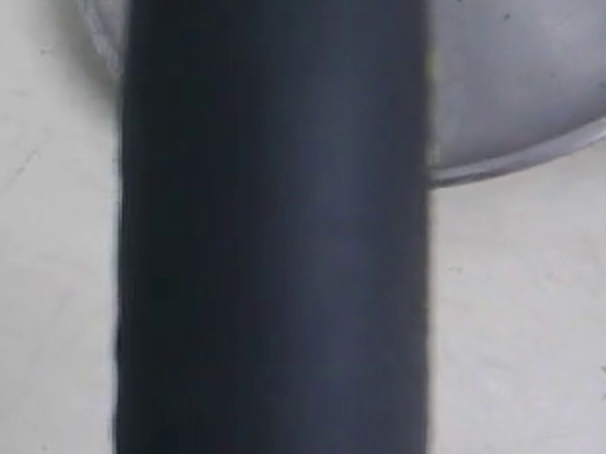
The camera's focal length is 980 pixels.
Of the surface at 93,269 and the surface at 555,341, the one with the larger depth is the surface at 93,269.
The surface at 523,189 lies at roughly 0.242 meters from the camera.
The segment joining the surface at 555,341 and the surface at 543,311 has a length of 0.008 meters.
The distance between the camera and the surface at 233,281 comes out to 0.061 meters.
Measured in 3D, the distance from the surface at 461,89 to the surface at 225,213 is 0.199 meters.
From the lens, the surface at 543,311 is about 0.229 meters away.
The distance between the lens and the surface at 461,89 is 0.252 meters.
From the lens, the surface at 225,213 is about 0.061 meters away.
